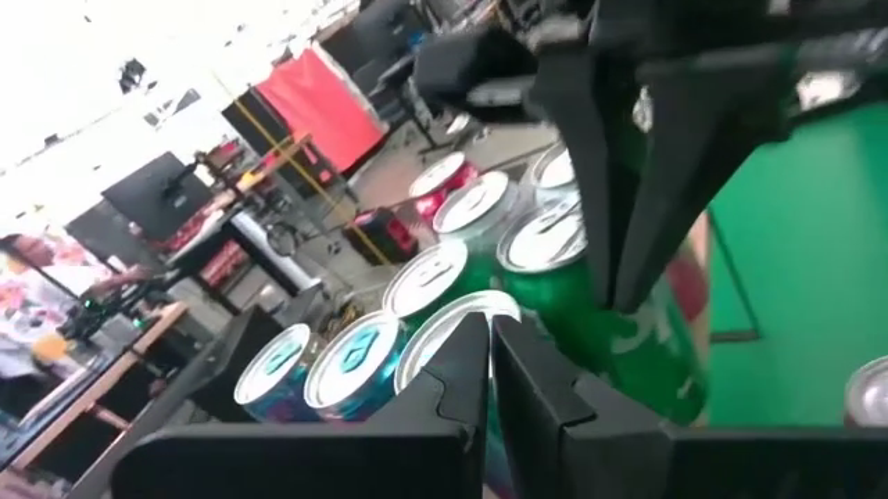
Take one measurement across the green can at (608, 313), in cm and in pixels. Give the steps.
Actual span ≈ 12.8 cm
Opposite edges: (517, 220), (702, 408)
Apparent span = √((702 − 517)² + (408 − 220)²) = 264 px
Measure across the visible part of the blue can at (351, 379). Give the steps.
Actual span ≈ 4.6 cm
Opposite edges: (318, 413), (403, 327)
Apparent span = √((403 − 318)² + (413 − 327)²) = 121 px
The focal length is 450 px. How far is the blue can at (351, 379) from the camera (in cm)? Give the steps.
Distance = focal length × actual span ÷ apparent span = 450 × 4.6 ÷ 121 = 17.1 cm
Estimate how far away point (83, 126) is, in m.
3.967
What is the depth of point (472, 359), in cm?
7.8
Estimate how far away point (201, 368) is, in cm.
217.3
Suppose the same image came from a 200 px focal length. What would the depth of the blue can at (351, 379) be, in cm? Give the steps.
Distance = focal length × actual span ÷ apparent span = 200 × 4.6 ÷ 121 = 7.6 cm
